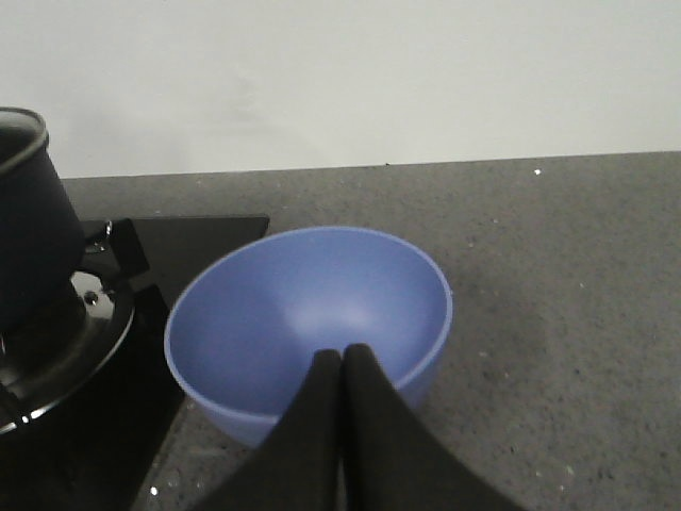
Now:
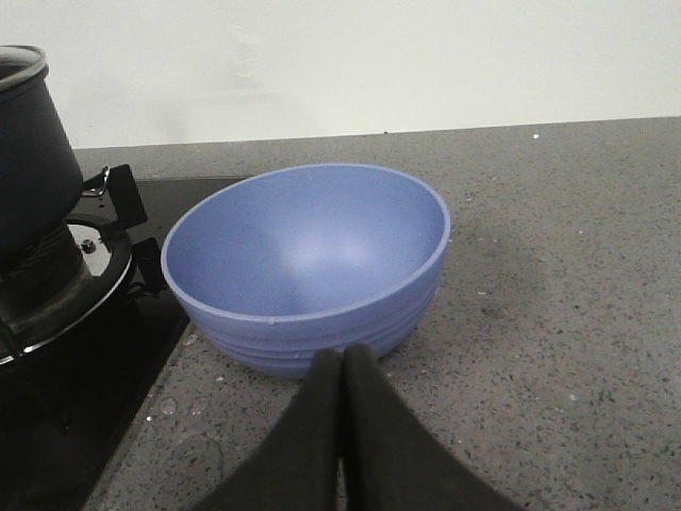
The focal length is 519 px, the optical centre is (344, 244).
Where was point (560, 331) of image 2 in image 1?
[560, 399]
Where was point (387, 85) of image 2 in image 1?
[388, 118]
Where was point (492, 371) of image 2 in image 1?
[492, 442]
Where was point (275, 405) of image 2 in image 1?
hidden
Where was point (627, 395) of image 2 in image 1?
[625, 471]
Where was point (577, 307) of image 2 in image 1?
[577, 371]
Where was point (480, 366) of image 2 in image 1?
[481, 438]
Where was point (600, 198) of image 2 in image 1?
[601, 245]
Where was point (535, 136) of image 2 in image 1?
[537, 172]
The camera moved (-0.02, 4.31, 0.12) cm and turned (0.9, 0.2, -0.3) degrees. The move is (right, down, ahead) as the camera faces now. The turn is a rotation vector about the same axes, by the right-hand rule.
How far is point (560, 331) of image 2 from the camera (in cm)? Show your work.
Same point in image 1: (560, 399)
Lens distortion: small
Corrected for the turn = (560, 399) rotated by (-0.9, -0.2, 0.3) degrees = (558, 409)
Shift in y = 409 − 331 = 78 px
Pixels from centre = 409 − 244 = 165 px
Depth = (focal length × move down − pixels from centre × move ahead) ÷ shift = (519 × 4.31 − 165 × 0.12) ÷ 78 = (2236.89 − 19.8) ÷ 78 = 2217.09 ÷ 78 = 28.4 cm
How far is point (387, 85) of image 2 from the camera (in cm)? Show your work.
Same point in image 1: (388, 118)
Lens distortion: small
Corrected for the turn = (388, 118) rotated by (-0.9, -0.2, 0.3) degrees = (387, 127)
Shift in y = 127 − 85 = 42 px
Pixels from centre = 127 − 244 = -117 px
Depth = (focal length × move down − pixels from centre × move ahead) ÷ shift = (519 × 4.31 − (-117) × 0.12) ÷ 42 = (2236.89 − (-14.04)) ÷ 42 = 2250.93 ÷ 42 = 53.6 cm
